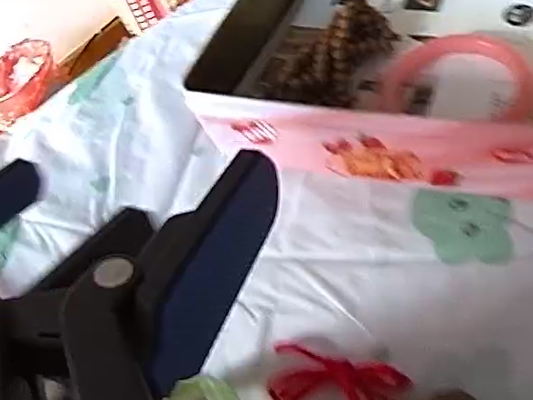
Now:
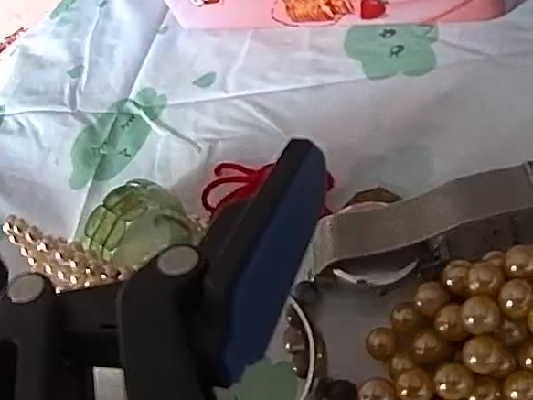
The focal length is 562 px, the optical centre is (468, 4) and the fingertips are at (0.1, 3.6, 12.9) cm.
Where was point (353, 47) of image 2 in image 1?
[421, 218]
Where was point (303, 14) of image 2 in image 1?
[365, 171]
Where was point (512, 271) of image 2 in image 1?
out of view
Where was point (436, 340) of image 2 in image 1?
out of view
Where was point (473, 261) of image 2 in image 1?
out of view
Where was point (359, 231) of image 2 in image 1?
out of view
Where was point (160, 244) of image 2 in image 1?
out of view
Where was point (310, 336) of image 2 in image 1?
out of view
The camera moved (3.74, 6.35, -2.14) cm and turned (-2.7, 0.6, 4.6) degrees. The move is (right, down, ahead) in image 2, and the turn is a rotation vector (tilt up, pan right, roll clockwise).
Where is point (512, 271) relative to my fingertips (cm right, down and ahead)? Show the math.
Same point in image 1: out of view, so can't triangulate
Depth ≈ 14.2 cm
Right of the camera ≈ 1.2 cm
Down from the camera ≈ 7.3 cm
From the fingertips = (right, down, depth) - fingertips = (1.2, 7.3, 14.2) - (0.1, 3.6, 12.9) = (1.1, 3.7, 1.3) cm
If I closed now, would that point be between the fingertips? no
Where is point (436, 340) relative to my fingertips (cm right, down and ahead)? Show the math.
Same point in image 1: out of view, so can't triangulate
Depth ≈ 13.5 cm
Right of the camera ≈ -0.9 cm
Down from the camera ≈ 9.3 cm
From the fingertips = (right, down, depth) - fingertips = (-0.9, 9.3, 13.5) - (0.1, 3.6, 12.9) = (-1.0, 5.7, 0.6) cm
If I closed now, would that point be between the fingertips? no
